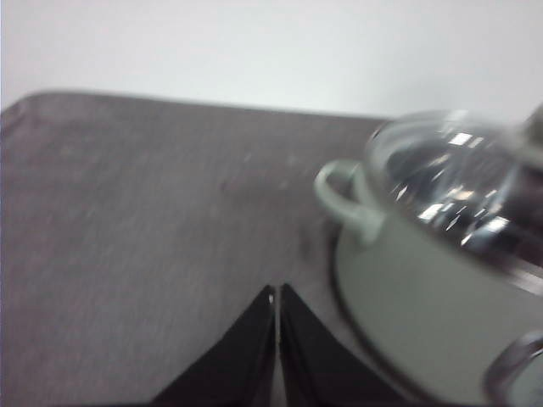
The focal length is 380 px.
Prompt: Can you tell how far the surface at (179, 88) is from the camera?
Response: It's 0.701 meters away.

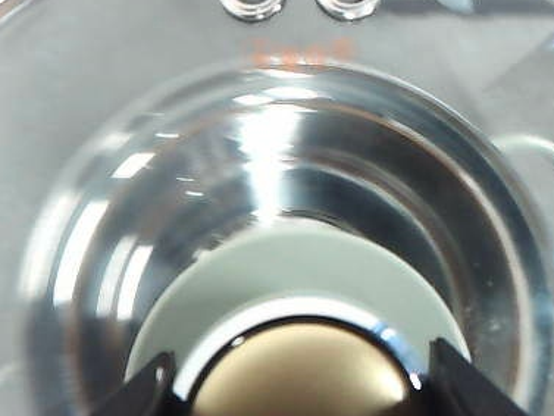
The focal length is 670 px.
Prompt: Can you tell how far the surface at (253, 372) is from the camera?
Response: It's 0.109 meters away.

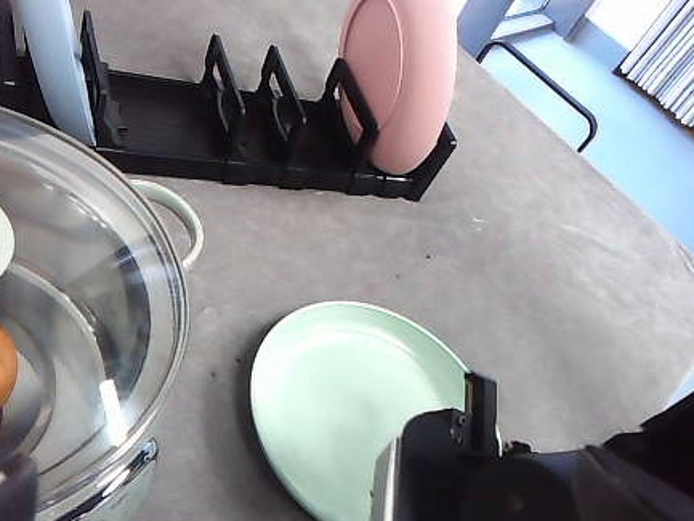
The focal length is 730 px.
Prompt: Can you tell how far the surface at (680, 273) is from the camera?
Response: It's 0.904 meters away.

